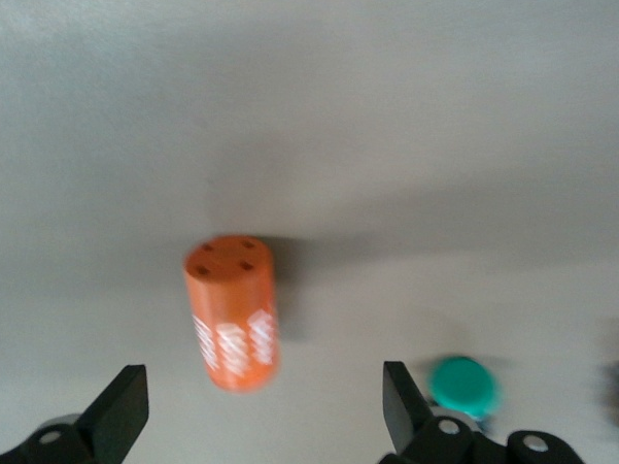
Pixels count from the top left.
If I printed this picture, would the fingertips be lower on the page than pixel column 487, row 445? no
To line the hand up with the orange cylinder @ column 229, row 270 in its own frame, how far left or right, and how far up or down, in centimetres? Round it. left 2 cm, up 3 cm
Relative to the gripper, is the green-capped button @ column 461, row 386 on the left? no
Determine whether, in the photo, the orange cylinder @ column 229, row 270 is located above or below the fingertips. above
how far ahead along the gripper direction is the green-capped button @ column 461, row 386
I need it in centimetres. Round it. 7 cm
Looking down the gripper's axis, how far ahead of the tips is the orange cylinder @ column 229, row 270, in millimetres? 41 mm
